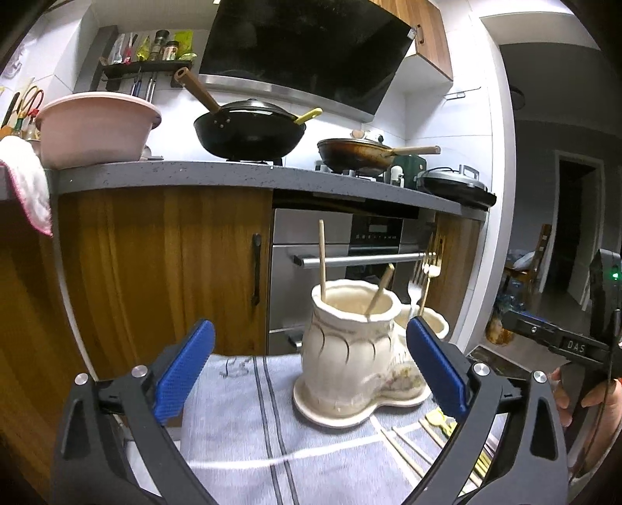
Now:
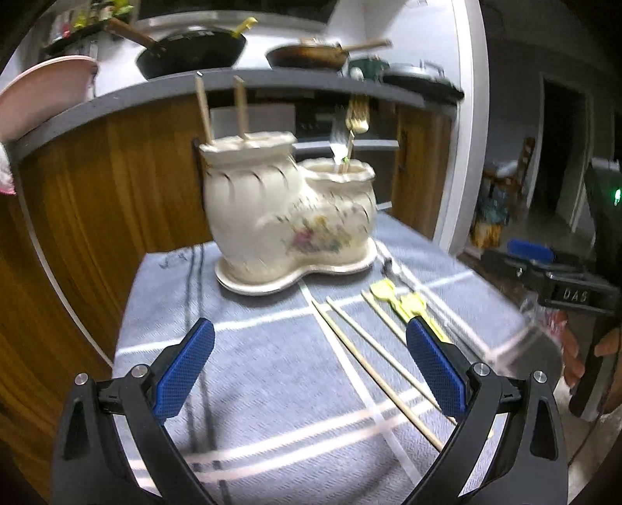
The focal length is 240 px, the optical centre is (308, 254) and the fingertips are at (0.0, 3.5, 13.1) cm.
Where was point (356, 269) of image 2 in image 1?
[418, 402]
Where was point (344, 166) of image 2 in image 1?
[419, 311]
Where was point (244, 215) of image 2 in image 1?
[353, 373]
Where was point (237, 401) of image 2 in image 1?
out of view
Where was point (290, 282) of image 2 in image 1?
[367, 416]
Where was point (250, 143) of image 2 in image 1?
[371, 317]
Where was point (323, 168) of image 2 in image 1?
[402, 314]
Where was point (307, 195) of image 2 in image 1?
[399, 351]
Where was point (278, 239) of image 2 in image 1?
[371, 388]
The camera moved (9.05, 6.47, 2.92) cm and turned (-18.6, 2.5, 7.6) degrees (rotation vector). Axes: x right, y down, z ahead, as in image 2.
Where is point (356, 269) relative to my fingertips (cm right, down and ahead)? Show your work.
Same point in image 1: (418, 402)
Lens distortion: too large to triangulate
Estimated depth ~ 25.2 cm
Right of the camera ~ 5.2 cm
Down from the camera ~ 1.6 cm
From the fingertips = (right, down, depth) - fingertips = (5.2, 1.6, 25.2) - (0.0, 3.5, 13.1) = (5.2, -1.9, 12.1) cm
Would the fingertips close on that exact spot? no
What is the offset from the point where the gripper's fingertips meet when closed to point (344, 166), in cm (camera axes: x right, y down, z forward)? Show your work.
Same point in image 1: (419, 311)
Lens distortion: too large to triangulate
Estimated depth ~ 25.6 cm
Right of the camera ~ 4.1 cm
Down from the camera ~ -10.0 cm
From the fingertips = (right, down, depth) - fingertips = (4.1, -10.0, 25.6) - (0.0, 3.5, 13.1) = (4.1, -13.5, 12.5) cm
Would the fingertips close on that exact spot? no
